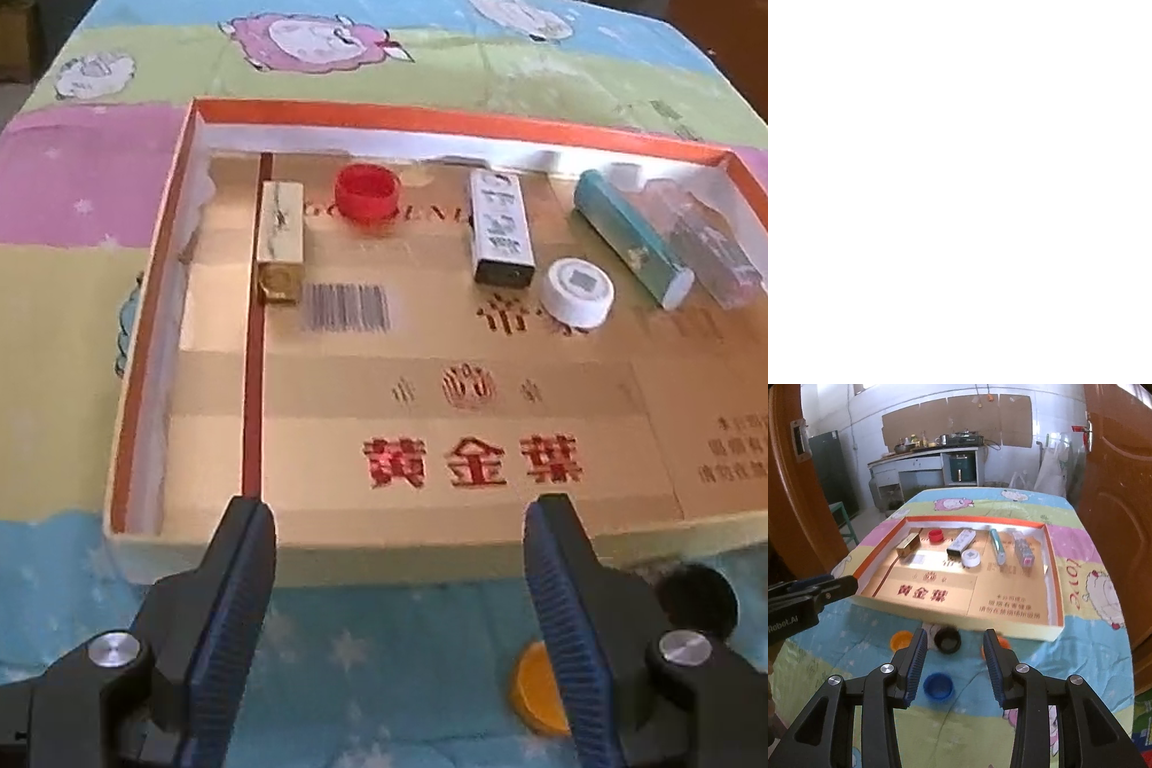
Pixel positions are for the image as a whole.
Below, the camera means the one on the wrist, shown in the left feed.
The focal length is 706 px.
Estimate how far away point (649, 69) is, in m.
0.533
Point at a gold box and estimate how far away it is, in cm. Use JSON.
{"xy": [281, 251], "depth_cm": 26.3}
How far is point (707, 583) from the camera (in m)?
0.205
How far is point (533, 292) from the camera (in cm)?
30.0
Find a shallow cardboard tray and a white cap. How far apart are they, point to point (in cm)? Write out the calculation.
Shallow cardboard tray: pixel (718, 372), depth ≈ 28.6 cm
White cap: pixel (575, 292), depth ≈ 28.4 cm
Gap in the image plane ≈ 7.4 cm
Depth gap = 28.6 - 28.4 = 0.2 cm
Straight-line distance = √(gap in the image plane² + depth gap²) = √(7.4² + 0.2²) = 7.4 cm
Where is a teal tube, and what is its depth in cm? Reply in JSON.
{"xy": [632, 236], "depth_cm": 31.6}
